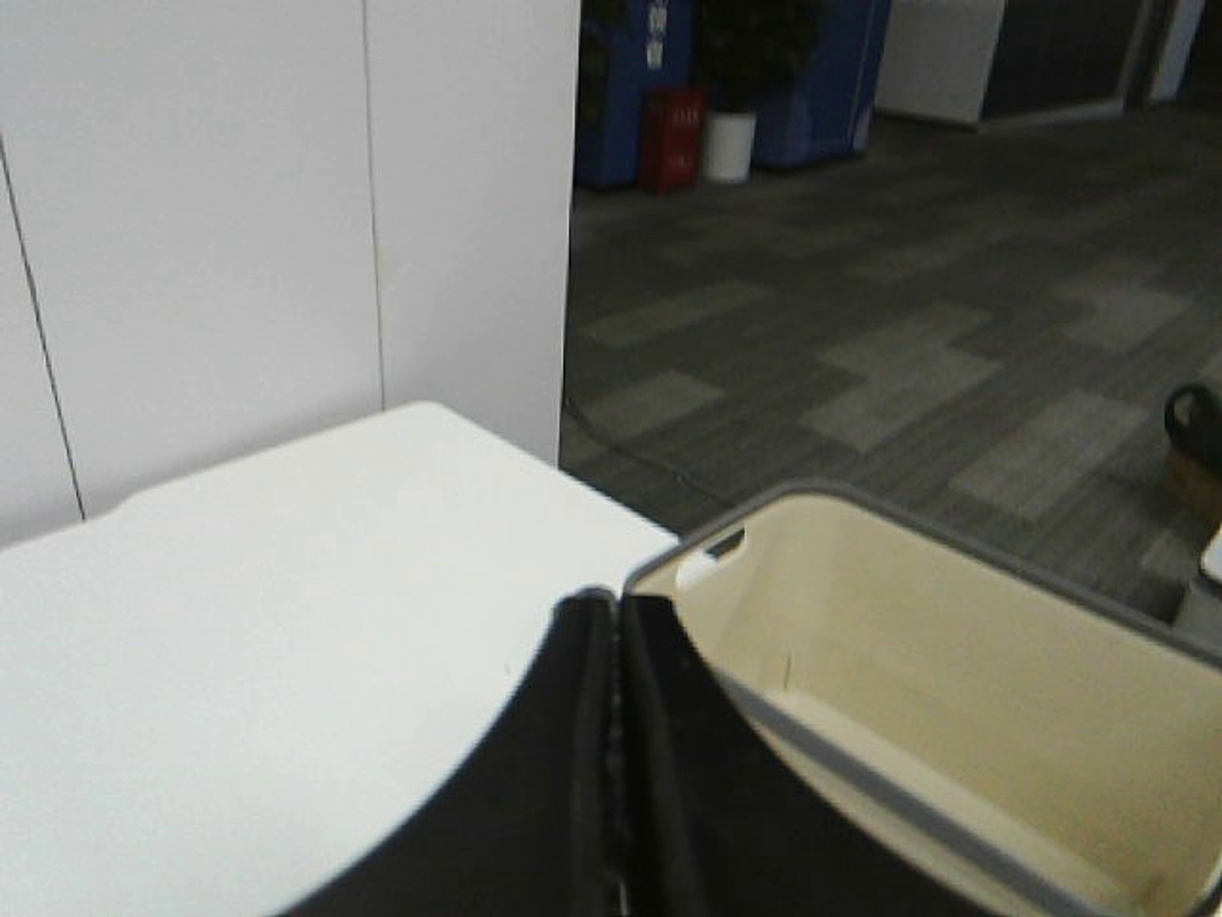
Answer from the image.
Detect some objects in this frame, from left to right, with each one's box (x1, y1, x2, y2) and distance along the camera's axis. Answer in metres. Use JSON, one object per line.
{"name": "white partition panel", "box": [0, 0, 380, 512], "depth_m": 1.016}
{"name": "white partition panel", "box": [369, 0, 579, 462], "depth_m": 1.284}
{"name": "blue cabinet", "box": [575, 0, 695, 187], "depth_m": 5.241}
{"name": "beige plastic bin", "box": [628, 485, 1222, 917], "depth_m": 0.691}
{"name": "red box", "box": [640, 88, 705, 193], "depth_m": 5.203}
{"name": "green potted plant", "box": [697, 0, 821, 183], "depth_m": 5.429}
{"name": "white plant pot", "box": [703, 113, 756, 183], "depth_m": 5.572}
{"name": "blue cabinet", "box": [752, 0, 890, 168], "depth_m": 6.027}
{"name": "white partition panel", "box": [876, 0, 1004, 124], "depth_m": 6.810}
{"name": "white partition panel", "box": [1149, 0, 1205, 101], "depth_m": 7.218}

